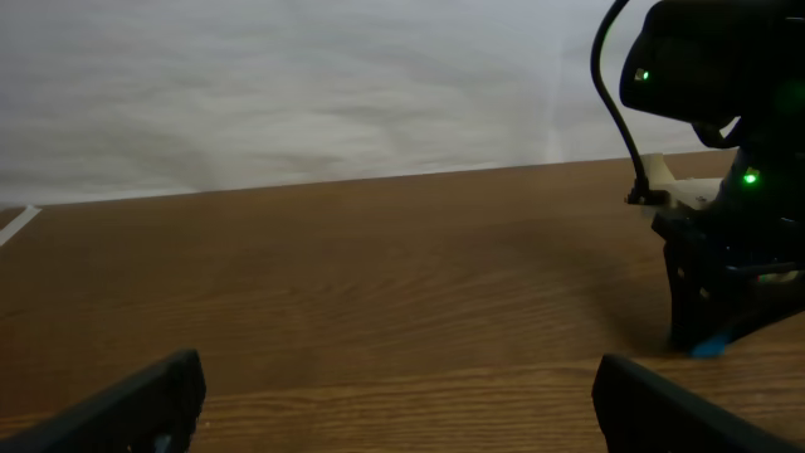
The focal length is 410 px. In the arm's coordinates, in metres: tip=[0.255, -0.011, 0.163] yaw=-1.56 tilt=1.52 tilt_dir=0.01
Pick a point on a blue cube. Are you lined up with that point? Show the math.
Blue cube: pixel (711, 346)
Spot straight below the gripper: below the image
Gap right in the image ≈ 0.213 m
Gap up in the image ≈ 0.164 m
Image right, in the arm's axes = (cos(yaw), sin(yaw)) = (cos(-1.56), sin(-1.56)) = (0.011, -1.000)
Image up, in the arm's axes = (-sin(yaw), cos(yaw)) = (1.000, 0.011)
Move = gap right × image right + gap up × image up = 0.213 × (0.011, -1.000) + 0.164 × (1.000, 0.011) = (0.166, -0.211) m
New position = tip + move = (0.255, -0.011) + (0.166, -0.211) = (0.421, -0.222) m
Distance to move = √(0.166² + (-0.211)²) = 0.268 m
Lined up (within 0.02 m)? 0.268 ≥ 0.02, so no
